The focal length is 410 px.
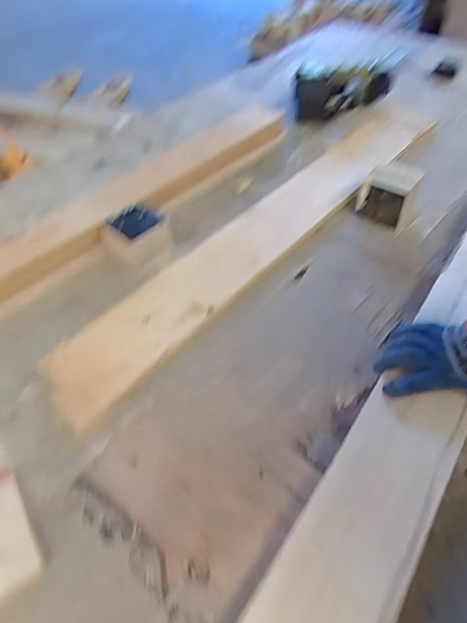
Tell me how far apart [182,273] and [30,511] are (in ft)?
1.377

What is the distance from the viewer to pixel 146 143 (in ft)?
3.651

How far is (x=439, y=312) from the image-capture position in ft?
2.123

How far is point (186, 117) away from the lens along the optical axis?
114.2cm

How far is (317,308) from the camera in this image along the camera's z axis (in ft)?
2.315

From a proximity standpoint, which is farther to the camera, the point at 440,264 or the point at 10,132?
the point at 10,132

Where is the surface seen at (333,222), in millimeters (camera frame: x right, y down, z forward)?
(206, -183, 846)

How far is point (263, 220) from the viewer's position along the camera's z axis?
0.829 meters

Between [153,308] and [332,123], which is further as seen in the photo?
[332,123]

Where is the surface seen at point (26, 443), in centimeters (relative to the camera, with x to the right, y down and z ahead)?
(-27.8, 17.6, 55.0)

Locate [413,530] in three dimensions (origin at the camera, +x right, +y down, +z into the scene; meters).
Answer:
(0.196, 0.238, 0.447)

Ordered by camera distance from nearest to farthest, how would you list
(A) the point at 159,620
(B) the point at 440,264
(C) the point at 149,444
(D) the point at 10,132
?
(A) the point at 159,620, (C) the point at 149,444, (B) the point at 440,264, (D) the point at 10,132

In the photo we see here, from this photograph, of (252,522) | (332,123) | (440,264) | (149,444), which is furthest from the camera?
(332,123)

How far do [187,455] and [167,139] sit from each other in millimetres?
889

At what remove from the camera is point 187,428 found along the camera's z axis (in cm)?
57.0

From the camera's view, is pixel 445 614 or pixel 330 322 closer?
pixel 445 614

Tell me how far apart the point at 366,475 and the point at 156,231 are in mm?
526

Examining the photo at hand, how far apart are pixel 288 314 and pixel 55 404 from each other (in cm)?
38.6

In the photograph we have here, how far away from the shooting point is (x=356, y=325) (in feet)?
2.239

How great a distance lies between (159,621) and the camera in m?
0.431

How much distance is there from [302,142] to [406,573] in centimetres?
93.7

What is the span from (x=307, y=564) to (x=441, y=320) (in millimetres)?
409

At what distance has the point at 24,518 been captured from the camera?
487 mm
